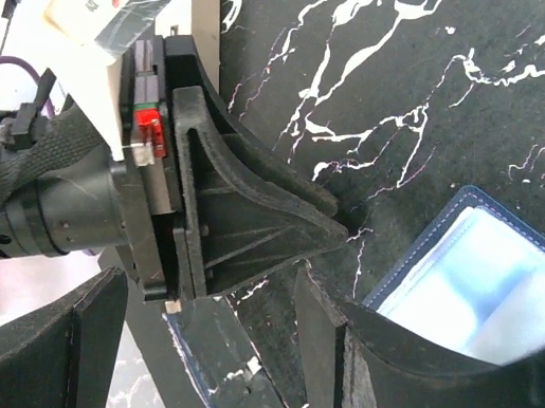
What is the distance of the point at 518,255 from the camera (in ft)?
0.634

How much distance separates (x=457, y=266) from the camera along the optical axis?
0.210 metres

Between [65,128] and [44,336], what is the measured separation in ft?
0.343

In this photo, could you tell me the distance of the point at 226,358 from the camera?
320 mm

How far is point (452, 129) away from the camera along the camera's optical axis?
21.8cm

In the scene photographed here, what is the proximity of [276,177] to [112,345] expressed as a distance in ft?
0.385

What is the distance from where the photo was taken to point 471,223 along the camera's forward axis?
209 millimetres

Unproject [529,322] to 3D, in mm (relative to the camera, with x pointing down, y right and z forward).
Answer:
(48, 102, 189)

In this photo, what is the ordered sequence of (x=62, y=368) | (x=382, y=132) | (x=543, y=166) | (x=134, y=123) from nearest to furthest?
(x=62, y=368)
(x=134, y=123)
(x=543, y=166)
(x=382, y=132)

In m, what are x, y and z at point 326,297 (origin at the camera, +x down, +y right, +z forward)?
(0.022, 0.013, 0.110)

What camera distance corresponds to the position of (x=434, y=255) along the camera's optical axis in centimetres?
22.0

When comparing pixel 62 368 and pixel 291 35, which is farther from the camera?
pixel 291 35

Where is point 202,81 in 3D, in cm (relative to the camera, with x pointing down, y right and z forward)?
(-5.0, -2.9, 19.0)

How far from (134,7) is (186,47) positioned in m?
0.062

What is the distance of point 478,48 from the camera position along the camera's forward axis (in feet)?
0.692

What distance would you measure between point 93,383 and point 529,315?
16.7 centimetres

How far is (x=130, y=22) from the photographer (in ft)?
0.412

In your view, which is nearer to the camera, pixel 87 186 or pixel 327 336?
pixel 327 336

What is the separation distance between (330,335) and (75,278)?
42.8cm

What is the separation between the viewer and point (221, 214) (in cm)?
19.4

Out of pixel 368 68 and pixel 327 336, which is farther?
pixel 368 68

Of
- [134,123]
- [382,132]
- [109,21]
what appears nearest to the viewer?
[109,21]

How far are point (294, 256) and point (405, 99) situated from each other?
3.69 inches
